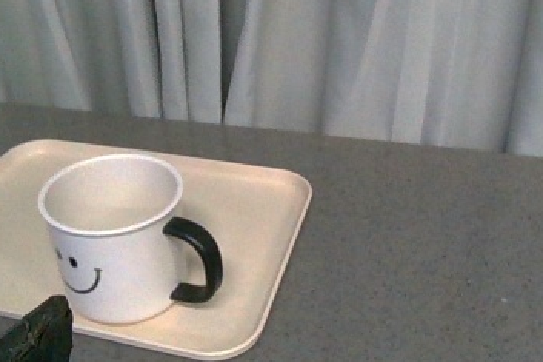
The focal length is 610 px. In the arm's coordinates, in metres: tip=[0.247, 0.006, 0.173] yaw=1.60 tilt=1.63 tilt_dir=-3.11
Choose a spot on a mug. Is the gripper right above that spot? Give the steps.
Mug: pixel (109, 204)
Going straight down, the gripper lands: below the picture
Offset right in the picture ≈ -0.140 m
Offset up in the picture ≈ 0.327 m
Picture right, in the arm's axes = (cos(yaw), sin(yaw)) = (cos(1.60), sin(1.60)) = (-0.029, 1.000)
Picture up, in the arm's axes = (-sin(yaw), cos(yaw)) = (-1.000, -0.029)
Move = offset right × picture right + offset up × picture up = -0.140 × (-0.029, 1.000) + 0.327 × (-1.000, -0.029) = (-0.323, -0.149) m
New position = tip + move = (0.247, 0.006) + (-0.323, -0.149) = (-0.076, -0.143) m
Length of the move = √((-0.323)² + (-0.149)²) = 0.356 m
Lined up (within 0.02 m)? 0.356 ≥ 0.02, so no
